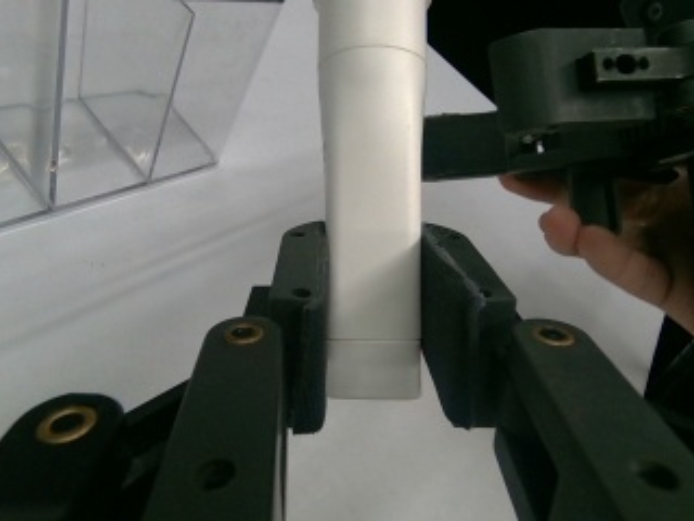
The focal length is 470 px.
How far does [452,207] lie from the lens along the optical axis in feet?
1.063

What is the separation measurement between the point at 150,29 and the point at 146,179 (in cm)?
7.4

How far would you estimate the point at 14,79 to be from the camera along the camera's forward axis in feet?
0.405

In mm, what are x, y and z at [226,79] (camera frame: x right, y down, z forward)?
(-48, -72, 186)

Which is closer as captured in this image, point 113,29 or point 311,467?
point 113,29

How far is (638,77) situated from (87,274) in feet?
0.597

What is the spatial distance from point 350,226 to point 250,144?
0.610 feet

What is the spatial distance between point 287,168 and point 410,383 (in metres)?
0.190

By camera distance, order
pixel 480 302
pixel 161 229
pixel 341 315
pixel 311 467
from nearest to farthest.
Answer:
pixel 480 302
pixel 341 315
pixel 311 467
pixel 161 229

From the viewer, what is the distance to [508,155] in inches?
7.33

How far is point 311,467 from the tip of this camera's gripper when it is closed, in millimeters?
92

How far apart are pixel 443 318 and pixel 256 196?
0.170 meters

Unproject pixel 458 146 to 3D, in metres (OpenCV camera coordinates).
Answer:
(0.043, -0.044, 0.181)

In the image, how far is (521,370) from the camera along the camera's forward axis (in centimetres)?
6.5

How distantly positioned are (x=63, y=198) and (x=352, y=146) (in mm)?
137

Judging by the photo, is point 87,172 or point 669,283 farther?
point 669,283

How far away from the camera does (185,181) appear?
0.718 feet

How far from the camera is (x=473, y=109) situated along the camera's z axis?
458 mm

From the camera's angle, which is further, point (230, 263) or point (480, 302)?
point (230, 263)

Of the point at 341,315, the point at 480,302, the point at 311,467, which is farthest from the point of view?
the point at 311,467

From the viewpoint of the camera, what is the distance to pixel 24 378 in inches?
5.49

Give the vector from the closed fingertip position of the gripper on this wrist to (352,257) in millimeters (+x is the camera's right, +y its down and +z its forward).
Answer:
(-7, -3, -21)

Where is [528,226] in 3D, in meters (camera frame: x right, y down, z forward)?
(0.139, -0.026, 0.364)

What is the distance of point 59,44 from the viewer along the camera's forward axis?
125mm

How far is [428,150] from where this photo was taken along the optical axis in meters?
0.178

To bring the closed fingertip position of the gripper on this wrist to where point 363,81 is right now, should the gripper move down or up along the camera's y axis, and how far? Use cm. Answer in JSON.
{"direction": "up", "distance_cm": 3.5}

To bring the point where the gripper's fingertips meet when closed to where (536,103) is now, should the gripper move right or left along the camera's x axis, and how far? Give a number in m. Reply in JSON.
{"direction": "right", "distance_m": 0.039}
